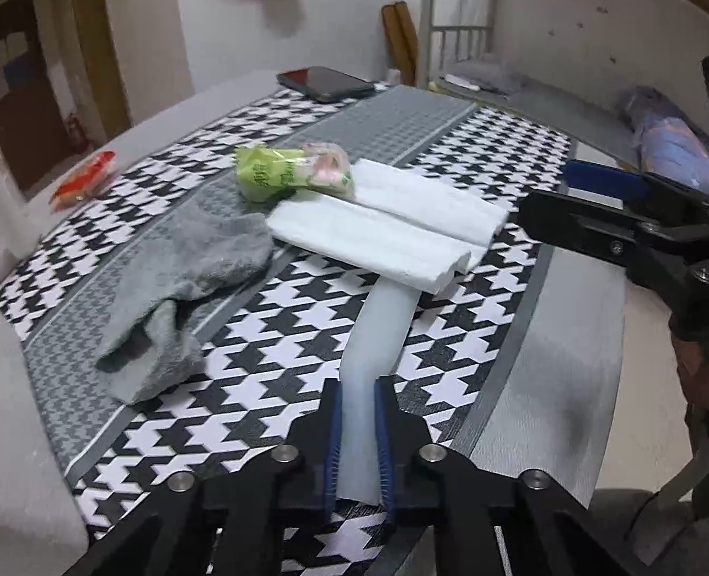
pixel (548, 395) distance from lens - 13.0 centimeters
Distance (pixel (579, 89), pixel (409, 140)) - 200.2 centimeters
depth of pixel (579, 89) - 141.7 centimeters
pixel (632, 373) z-depth - 13.2 centimeters
how much farther pixel (308, 53) is than pixel (409, 140) - 111.7 centimeters
foreground pick, pixel (570, 307) vs pixel (396, 38) - pixel (570, 307)
